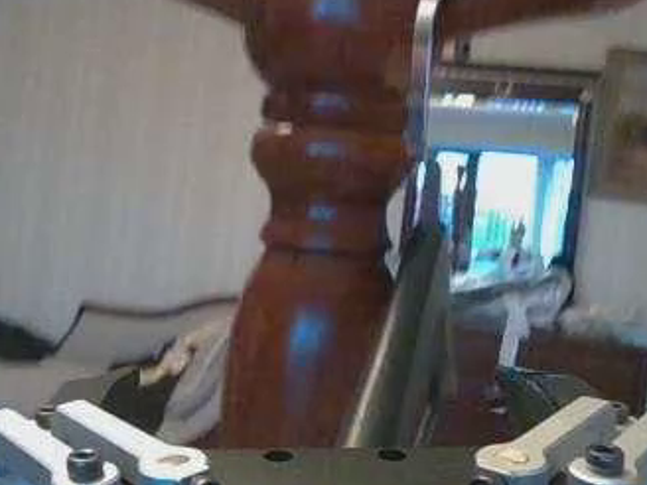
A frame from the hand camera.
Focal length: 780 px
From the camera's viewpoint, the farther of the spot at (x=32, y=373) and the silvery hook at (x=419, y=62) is the spot at (x=32, y=373).
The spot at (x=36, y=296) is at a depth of 3.7 m.
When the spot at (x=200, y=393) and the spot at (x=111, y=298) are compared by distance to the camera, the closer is the spot at (x=200, y=393).
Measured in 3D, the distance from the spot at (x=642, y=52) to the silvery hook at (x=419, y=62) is 3.2 m.
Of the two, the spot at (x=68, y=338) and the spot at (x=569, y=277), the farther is the spot at (x=68, y=338).
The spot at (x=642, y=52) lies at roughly 3.2 m from the camera.
